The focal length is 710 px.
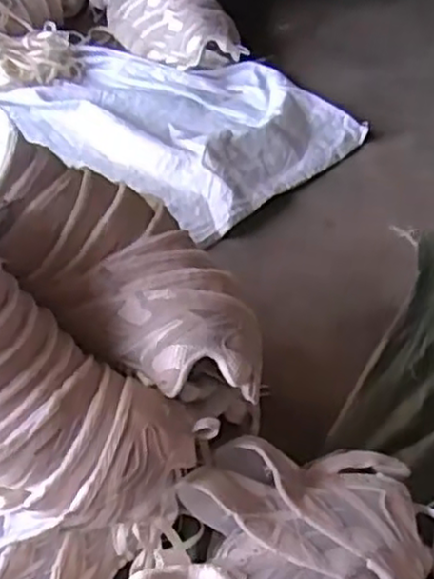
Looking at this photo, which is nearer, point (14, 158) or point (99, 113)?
point (14, 158)

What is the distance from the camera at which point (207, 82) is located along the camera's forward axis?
4.659ft

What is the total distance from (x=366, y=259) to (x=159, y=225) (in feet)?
1.407

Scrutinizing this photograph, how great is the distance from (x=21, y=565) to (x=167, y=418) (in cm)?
23.0

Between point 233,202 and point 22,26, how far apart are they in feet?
2.136

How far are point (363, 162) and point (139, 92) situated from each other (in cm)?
45.0

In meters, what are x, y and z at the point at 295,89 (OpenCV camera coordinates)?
(0.143, -0.363, 1.316)

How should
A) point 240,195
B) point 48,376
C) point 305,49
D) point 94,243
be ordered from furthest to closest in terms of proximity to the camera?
point 305,49 > point 240,195 > point 94,243 > point 48,376

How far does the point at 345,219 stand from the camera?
3.713 ft

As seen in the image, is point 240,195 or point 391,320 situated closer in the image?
point 391,320

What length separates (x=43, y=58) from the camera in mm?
1435

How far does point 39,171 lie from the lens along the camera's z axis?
68.8cm

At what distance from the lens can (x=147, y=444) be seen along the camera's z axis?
602mm

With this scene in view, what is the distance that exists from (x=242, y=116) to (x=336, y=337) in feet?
1.867

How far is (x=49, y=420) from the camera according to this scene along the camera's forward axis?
592 mm

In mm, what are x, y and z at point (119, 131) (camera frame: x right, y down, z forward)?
(-173, -279, 1276)

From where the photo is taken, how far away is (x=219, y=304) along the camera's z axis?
65.1cm

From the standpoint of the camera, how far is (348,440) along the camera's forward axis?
84.2 centimetres

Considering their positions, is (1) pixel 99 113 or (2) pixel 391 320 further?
(1) pixel 99 113

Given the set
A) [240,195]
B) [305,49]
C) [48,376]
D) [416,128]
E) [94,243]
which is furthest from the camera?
[305,49]

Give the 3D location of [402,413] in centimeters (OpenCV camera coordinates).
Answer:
(22.5, 15.1, 86.3)

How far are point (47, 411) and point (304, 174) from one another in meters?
0.736

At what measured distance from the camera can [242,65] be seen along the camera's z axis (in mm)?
1424
